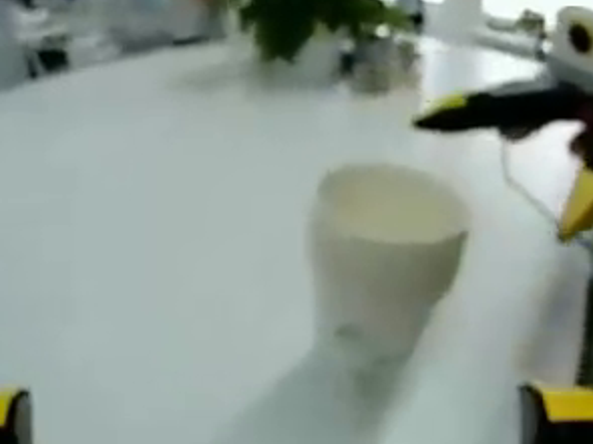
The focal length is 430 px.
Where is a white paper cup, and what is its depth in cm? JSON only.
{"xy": [374, 268], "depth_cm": 17.5}
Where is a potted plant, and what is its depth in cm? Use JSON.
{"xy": [298, 3], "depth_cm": 71.4}
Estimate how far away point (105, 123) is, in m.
0.636
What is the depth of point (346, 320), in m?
0.196
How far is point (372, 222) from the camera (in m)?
0.203
